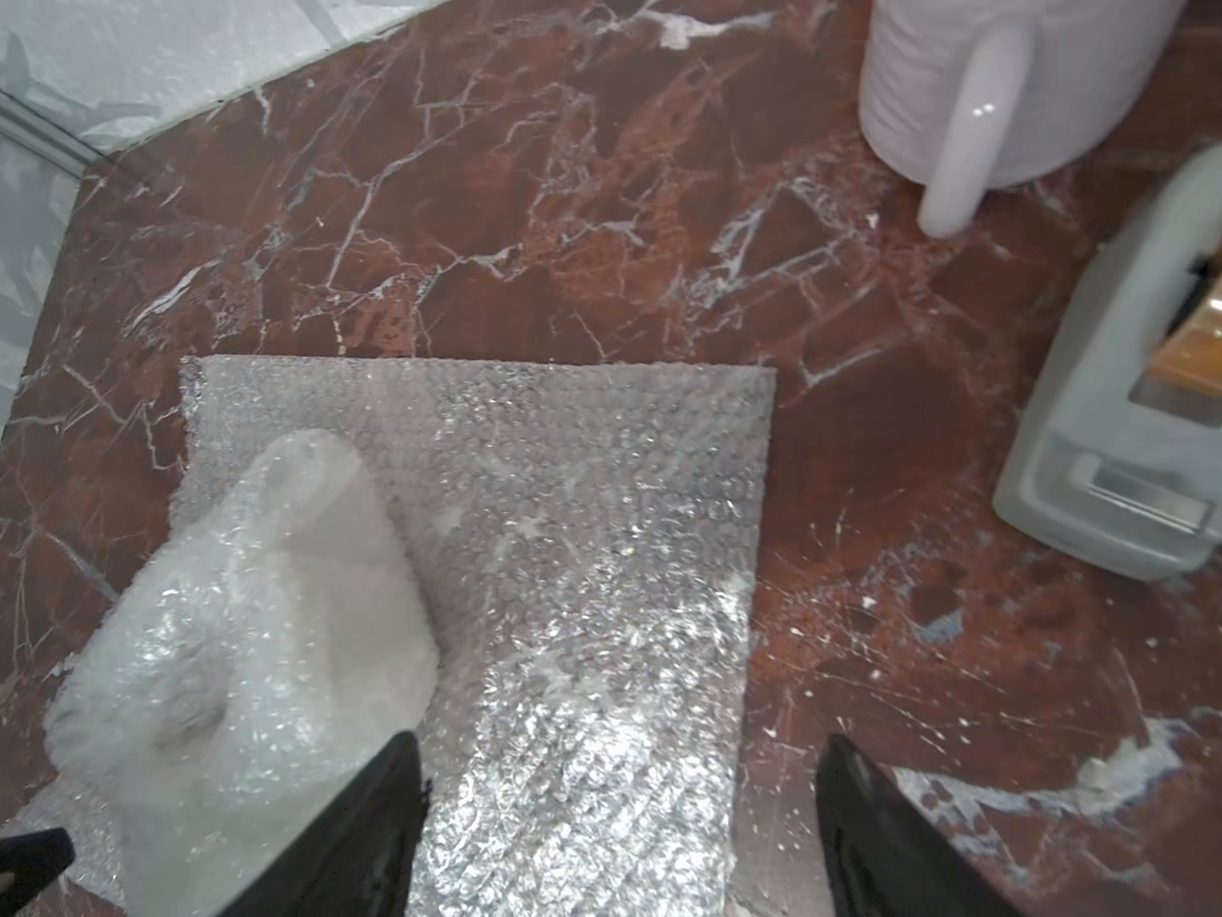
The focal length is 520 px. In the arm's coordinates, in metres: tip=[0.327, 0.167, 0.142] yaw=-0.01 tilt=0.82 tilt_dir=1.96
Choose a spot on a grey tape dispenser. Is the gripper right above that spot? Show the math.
Grey tape dispenser: pixel (1167, 380)
Going straight down, the gripper lands at: (739, 681)
Offset right in the image ~ 0.137 m
Offset up in the image ~ 0.089 m
Image right, in the arm's axes = (cos(yaw), sin(yaw)) = (cos(-0.01), sin(-0.01)) = (1.000, -0.010)
Image up, in the arm's axes = (-sin(yaw), cos(yaw)) = (0.010, 1.000)
Move = offset right * image right + offset up * image up = 0.137 * (1.000, -0.010) + 0.089 * (0.010, 1.000) = (0.138, 0.088) m
Target = tip + move = (0.327, 0.167) + (0.138, 0.088) = (0.465, 0.255) m
Length of the move = sqrt(0.138**2 + 0.088**2) = 0.164 m
Lined up (within 0.02 m)? 0.164 >= 0.02, so no
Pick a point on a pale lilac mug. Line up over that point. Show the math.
Pale lilac mug: pixel (991, 78)
Going straight down, the gripper lands at: (739, 681)
Offset right in the image ~ 0.096 m
Offset up in the image ~ 0.168 m
Image right, in the arm's axes = (cos(yaw), sin(yaw)) = (cos(-0.01), sin(-0.01)) = (1.000, -0.010)
Image up, in the arm's axes = (-sin(yaw), cos(yaw)) = (0.010, 1.000)
Move = offset right * image right + offset up * image up = 0.096 * (1.000, -0.010) + 0.168 * (0.010, 1.000) = (0.098, 0.167) m
Target = tip + move = (0.327, 0.167) + (0.098, 0.167) = (0.425, 0.334) m
Length of the move = sqrt(0.098**2 + 0.167**2) = 0.194 m
Lined up before the move (within 0.02 m)? 0.194 >= 0.02, so no
